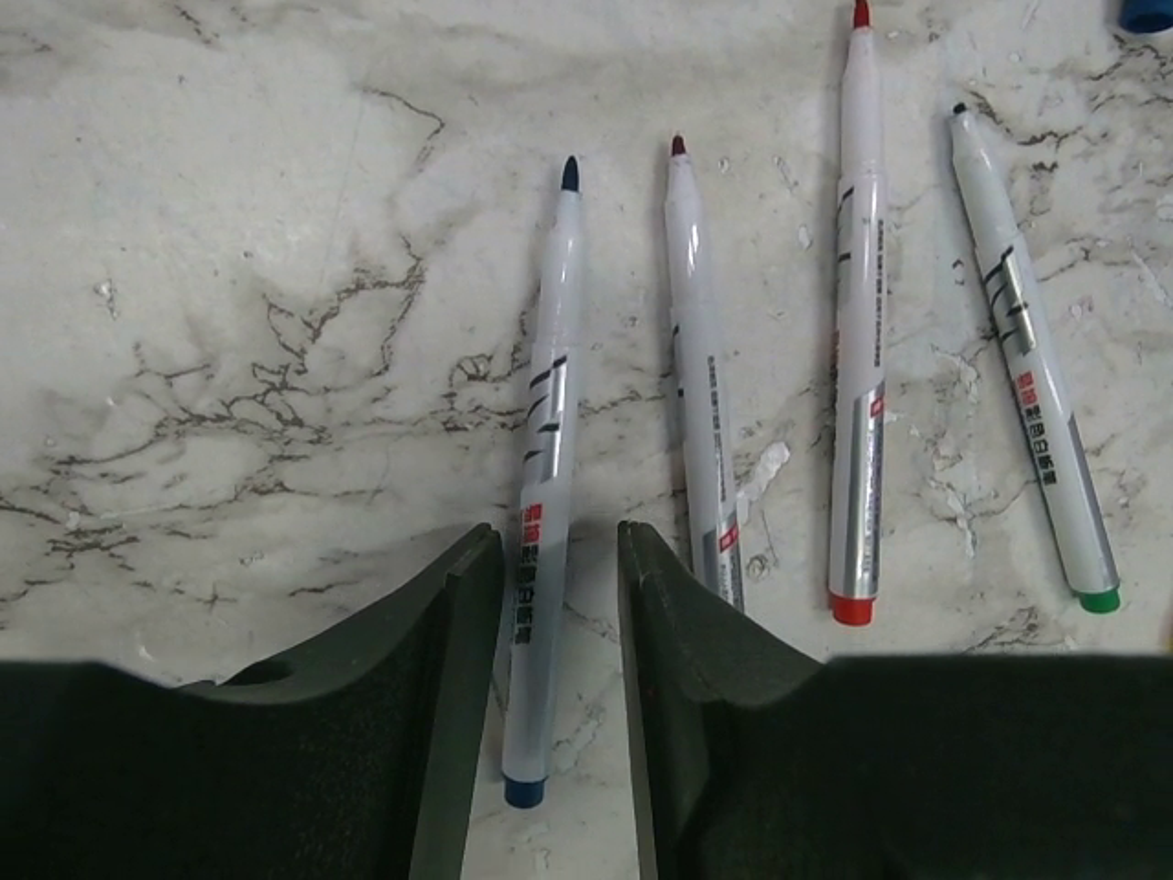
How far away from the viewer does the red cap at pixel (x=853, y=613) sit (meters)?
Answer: 0.165
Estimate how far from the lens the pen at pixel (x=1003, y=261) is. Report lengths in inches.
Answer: 6.2
